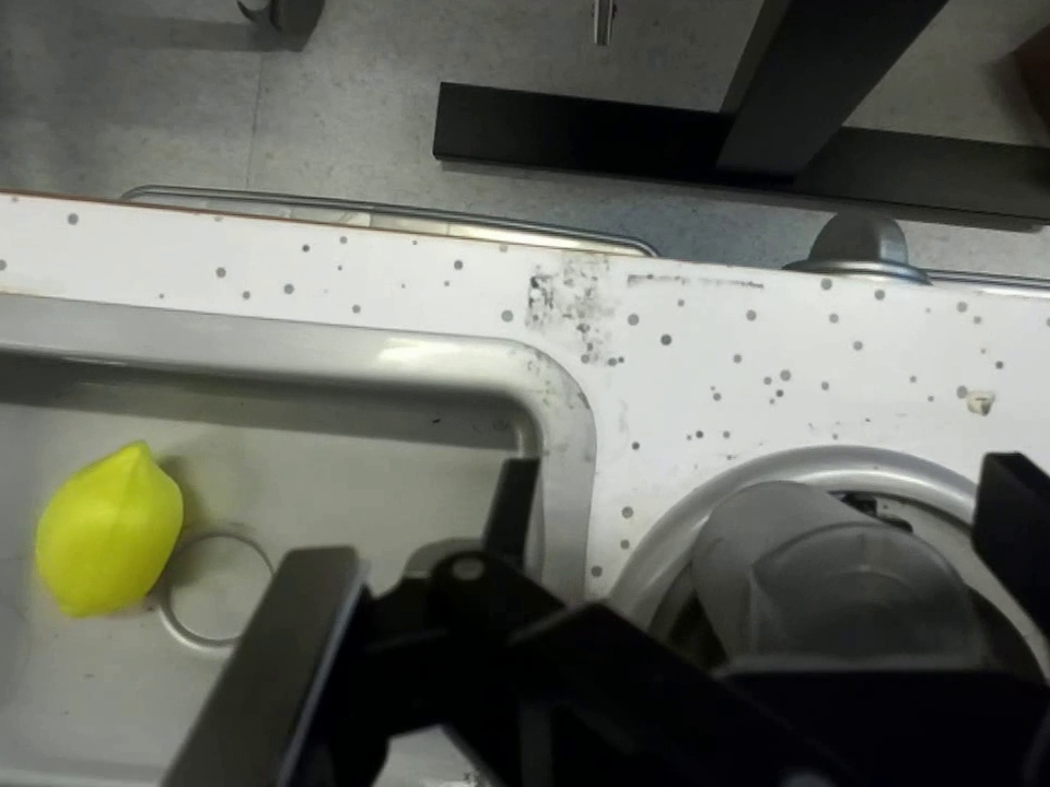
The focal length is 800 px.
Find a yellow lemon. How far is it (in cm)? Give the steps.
Position in the image: (111, 520)
Edges: (77, 471), (144, 596)
Size in pixels = sqrt((144 - 77)^2 + (596 - 471)^2) = 142 px
True size: about 4.6 cm
Depth = focal length * true size / size in pixels = 800 * 4.6 / 142 = 25.9 cm
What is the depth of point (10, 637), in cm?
26.0
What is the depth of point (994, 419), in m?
0.206
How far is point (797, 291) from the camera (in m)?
0.208
